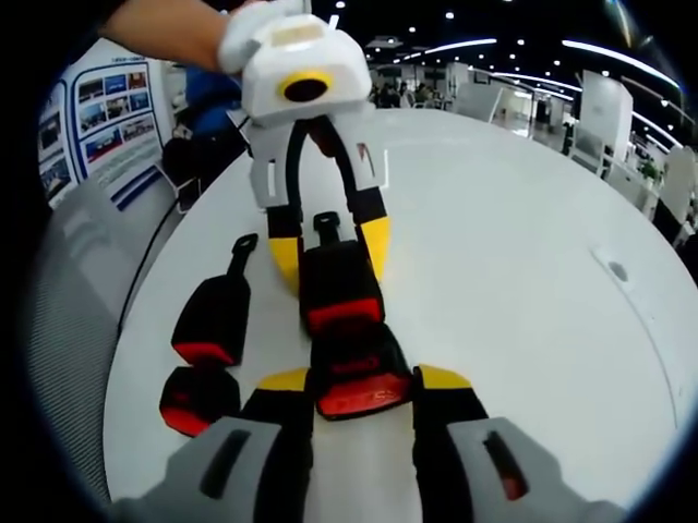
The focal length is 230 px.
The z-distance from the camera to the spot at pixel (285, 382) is 3.4 in.
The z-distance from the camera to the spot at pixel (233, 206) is 12.7 in.
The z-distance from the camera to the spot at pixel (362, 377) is 4.0 in.
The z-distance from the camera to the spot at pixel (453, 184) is 12.0 in.
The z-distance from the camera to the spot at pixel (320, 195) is 12.0 in.
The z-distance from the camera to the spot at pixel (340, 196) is 11.7 in.
